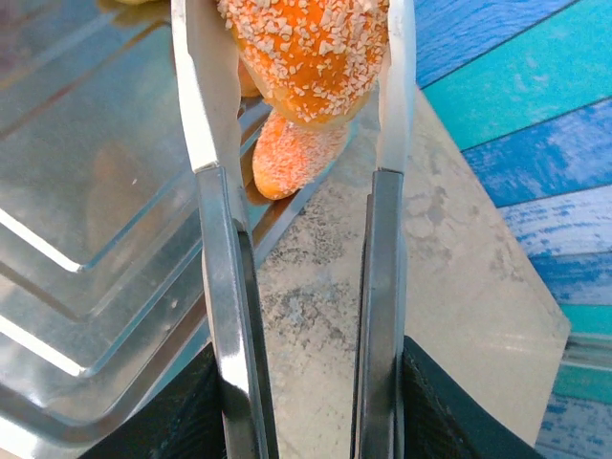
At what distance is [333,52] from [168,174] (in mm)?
186

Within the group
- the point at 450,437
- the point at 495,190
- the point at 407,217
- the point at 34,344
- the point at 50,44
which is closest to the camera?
the point at 450,437

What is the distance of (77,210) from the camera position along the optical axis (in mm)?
233

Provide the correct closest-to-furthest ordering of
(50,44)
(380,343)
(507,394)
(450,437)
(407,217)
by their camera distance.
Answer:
1. (450,437)
2. (380,343)
3. (50,44)
4. (407,217)
5. (507,394)

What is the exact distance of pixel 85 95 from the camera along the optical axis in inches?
9.60

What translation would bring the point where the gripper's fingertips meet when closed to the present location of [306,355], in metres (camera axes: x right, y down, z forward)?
(-0.001, 0.072, 0.210)

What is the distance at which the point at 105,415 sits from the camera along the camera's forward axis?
0.22 metres

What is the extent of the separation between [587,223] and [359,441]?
1.605ft

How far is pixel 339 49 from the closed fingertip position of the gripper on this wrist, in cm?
8.9

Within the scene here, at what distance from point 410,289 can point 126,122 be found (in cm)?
29.2

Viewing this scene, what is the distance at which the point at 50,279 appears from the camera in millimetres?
220

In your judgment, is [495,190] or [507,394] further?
[495,190]

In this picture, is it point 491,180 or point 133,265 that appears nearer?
point 133,265

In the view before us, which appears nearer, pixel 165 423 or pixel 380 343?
pixel 165 423

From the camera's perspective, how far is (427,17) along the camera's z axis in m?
0.39

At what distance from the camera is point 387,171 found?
0.09m

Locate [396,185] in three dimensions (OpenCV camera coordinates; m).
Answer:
(0.021, -0.010, 0.089)

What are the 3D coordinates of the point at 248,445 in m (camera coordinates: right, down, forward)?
(-0.012, 0.046, 0.078)

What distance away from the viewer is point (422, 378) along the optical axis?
74 millimetres

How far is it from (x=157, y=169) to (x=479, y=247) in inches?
14.61

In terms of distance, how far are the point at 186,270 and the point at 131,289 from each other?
3.8 centimetres

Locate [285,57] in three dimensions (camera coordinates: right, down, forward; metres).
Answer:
(-0.006, -0.052, 0.114)

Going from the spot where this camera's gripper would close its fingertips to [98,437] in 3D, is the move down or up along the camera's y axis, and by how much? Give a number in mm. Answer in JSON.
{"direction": "down", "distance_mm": 91}

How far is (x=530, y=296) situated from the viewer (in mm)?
495

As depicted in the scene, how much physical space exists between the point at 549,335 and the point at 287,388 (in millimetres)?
410

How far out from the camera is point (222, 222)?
3.40 inches

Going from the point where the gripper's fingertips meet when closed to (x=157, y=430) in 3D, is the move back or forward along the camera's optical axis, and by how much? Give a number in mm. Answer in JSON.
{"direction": "back", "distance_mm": 37}
